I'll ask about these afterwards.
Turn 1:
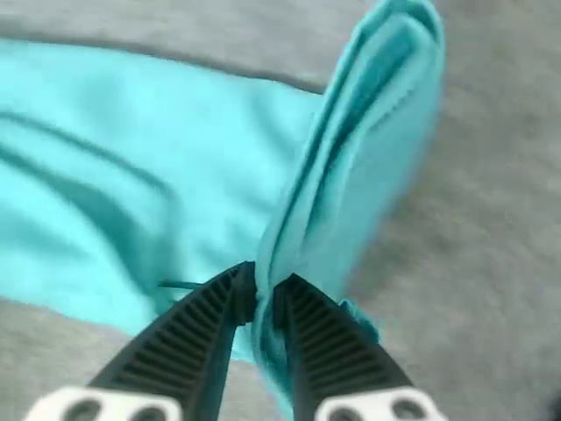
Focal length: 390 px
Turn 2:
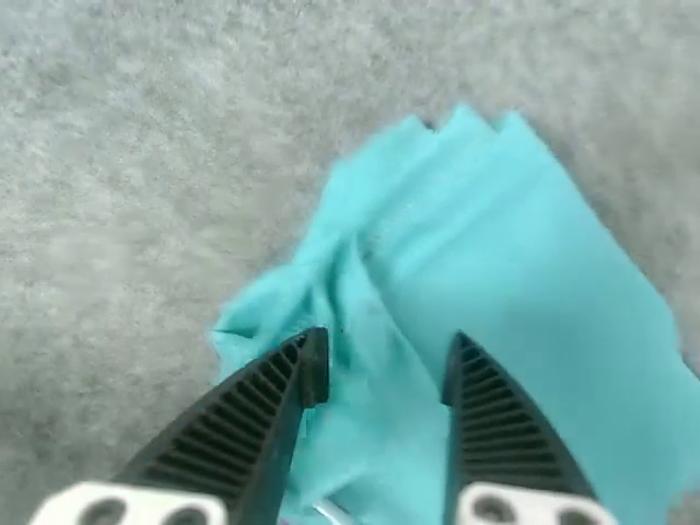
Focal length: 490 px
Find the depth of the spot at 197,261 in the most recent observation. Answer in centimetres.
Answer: 18.2 cm
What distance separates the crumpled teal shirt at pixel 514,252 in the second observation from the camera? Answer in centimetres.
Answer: 16.0 cm
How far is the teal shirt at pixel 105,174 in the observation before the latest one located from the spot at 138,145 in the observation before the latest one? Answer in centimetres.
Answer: 2.1 cm
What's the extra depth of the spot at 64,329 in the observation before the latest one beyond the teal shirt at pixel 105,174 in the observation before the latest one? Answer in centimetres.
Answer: 3.0 cm
